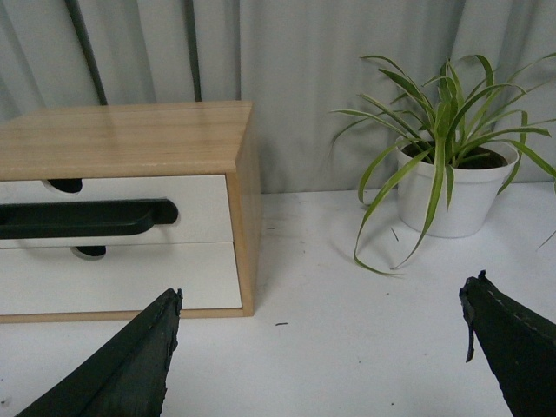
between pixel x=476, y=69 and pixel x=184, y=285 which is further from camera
pixel x=476, y=69
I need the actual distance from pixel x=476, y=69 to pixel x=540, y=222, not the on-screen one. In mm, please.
294mm
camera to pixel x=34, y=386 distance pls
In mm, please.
370mm
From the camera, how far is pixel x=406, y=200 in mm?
597mm
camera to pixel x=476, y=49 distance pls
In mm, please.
560mm
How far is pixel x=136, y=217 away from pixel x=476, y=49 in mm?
581mm
